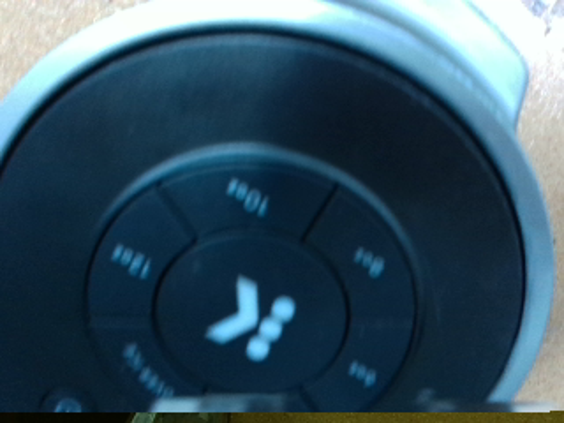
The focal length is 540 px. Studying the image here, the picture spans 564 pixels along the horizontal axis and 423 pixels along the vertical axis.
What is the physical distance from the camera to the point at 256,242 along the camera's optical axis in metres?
0.103

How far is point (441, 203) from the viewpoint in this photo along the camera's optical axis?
0.325 feet

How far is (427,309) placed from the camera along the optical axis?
0.108 m

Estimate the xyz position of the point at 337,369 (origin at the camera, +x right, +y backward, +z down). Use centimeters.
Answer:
(1.0, -11.4, 3.3)

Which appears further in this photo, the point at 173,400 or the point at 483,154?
the point at 173,400

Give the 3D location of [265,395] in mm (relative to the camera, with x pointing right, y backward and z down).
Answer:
(-6, -117, 40)

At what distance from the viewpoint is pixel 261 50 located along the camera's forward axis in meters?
0.089

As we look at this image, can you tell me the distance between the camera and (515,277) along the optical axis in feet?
0.343

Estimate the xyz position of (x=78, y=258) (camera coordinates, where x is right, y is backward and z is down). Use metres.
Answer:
(-0.041, -0.105, 0.009)

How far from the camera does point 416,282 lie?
0.347ft

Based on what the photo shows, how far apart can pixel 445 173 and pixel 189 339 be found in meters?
0.061

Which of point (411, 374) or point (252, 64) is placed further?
point (411, 374)

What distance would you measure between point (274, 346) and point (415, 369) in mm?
30

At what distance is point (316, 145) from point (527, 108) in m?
0.355

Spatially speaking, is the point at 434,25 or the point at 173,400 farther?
the point at 173,400

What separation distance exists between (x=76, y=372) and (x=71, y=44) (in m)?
0.068

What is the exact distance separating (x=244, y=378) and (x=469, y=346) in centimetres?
4.7

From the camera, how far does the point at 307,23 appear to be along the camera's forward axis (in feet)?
0.287

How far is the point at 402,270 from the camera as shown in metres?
0.104

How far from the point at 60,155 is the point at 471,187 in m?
0.074

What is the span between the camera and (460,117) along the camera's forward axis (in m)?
0.093
